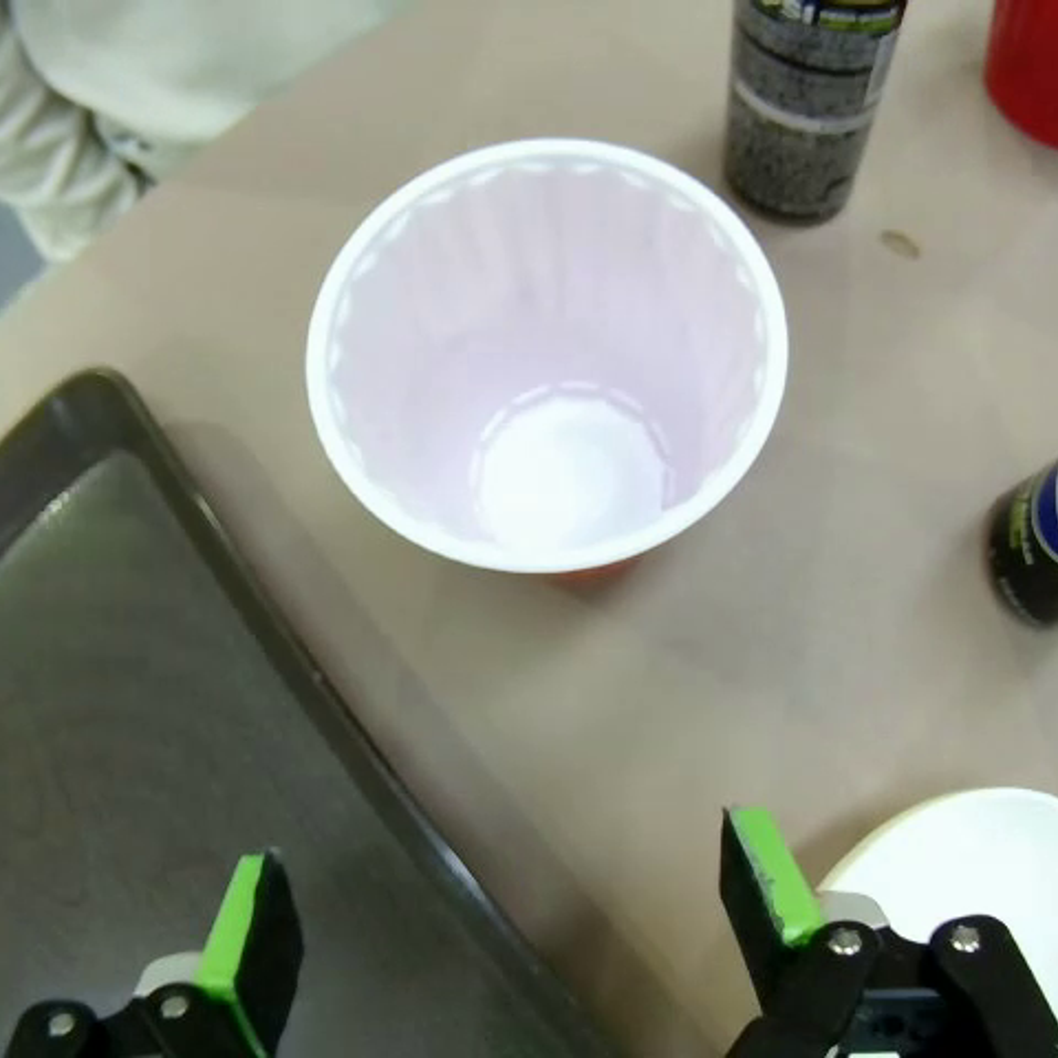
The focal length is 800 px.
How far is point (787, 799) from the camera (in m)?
0.221
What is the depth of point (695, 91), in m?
0.279
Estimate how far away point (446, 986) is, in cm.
22.3
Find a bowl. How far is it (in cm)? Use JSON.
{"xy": [547, 342], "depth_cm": 22.8}
